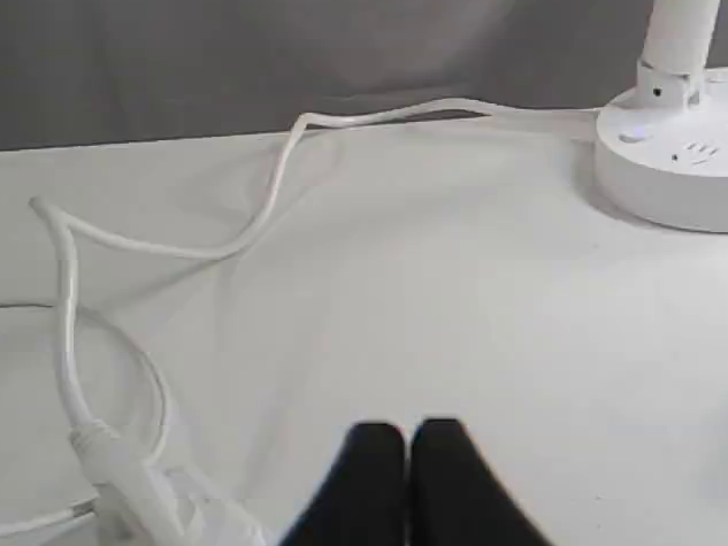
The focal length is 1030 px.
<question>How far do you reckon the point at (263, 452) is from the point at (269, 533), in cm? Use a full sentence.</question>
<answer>As the crow flies, the point at (263, 452) to the point at (269, 533) is 4.6 centimetres.</answer>
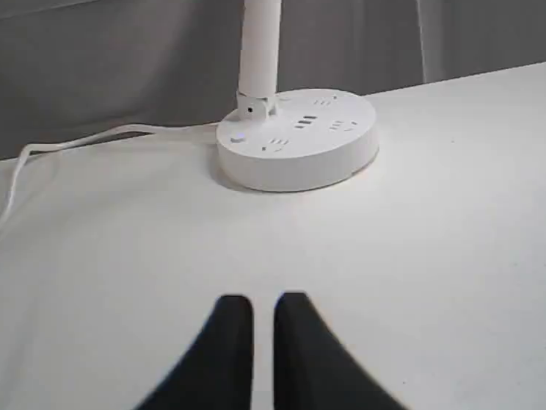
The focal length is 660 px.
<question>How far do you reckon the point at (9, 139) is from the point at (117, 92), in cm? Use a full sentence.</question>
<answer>As the crow flies, the point at (9, 139) to the point at (117, 92) is 23.9 centimetres.</answer>
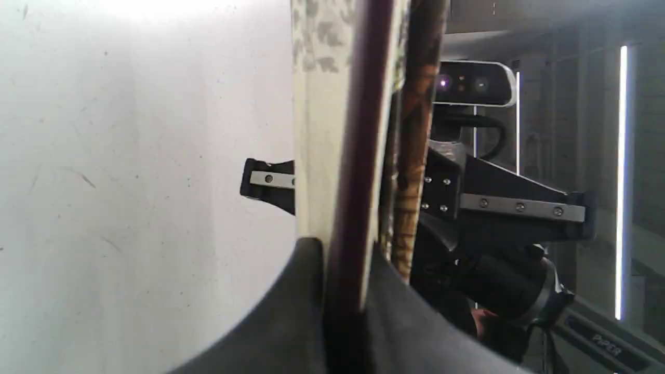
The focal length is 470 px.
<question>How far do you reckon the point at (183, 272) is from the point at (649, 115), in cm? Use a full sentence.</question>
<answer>As the crow flies, the point at (183, 272) to the point at (649, 115) is 450.4 centimetres.</answer>
